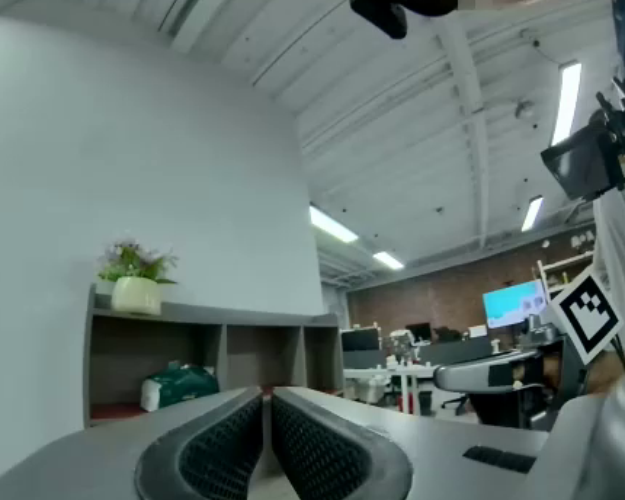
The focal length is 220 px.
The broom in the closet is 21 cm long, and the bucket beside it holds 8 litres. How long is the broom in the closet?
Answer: The broom in the closet is 21 cm long.
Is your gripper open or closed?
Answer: My gripper looks closed or very nearly closed, with its two fingers almost touching.
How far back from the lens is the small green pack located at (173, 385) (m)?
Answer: 0.33
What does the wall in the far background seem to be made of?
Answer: It seems to be made of brown brick.
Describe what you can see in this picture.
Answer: I see my two dark textured gripper fingers in front of a grey shelf unit with a green pack inside and a potted plant on top, with a white wall beside it and an office-like room with desks and screens in the background.
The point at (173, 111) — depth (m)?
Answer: 0.74
